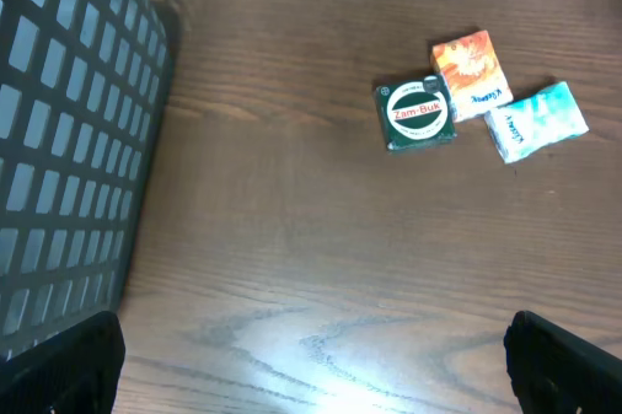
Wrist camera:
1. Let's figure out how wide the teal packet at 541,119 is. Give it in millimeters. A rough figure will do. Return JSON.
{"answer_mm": 44}
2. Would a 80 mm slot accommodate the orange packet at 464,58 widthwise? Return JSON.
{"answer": true}
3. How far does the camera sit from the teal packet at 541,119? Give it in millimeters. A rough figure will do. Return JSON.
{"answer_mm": 354}
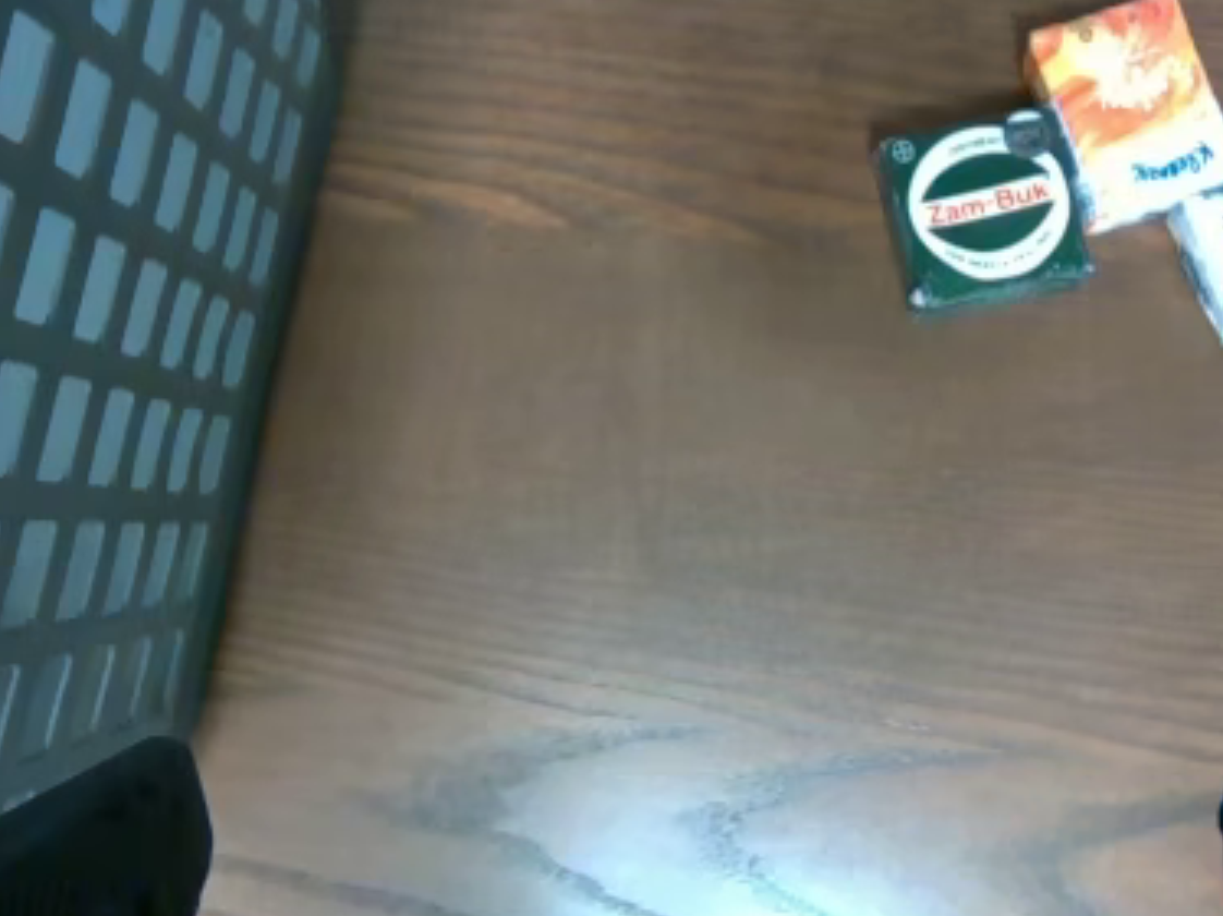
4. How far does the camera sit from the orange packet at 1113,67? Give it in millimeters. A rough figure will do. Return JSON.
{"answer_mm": 371}
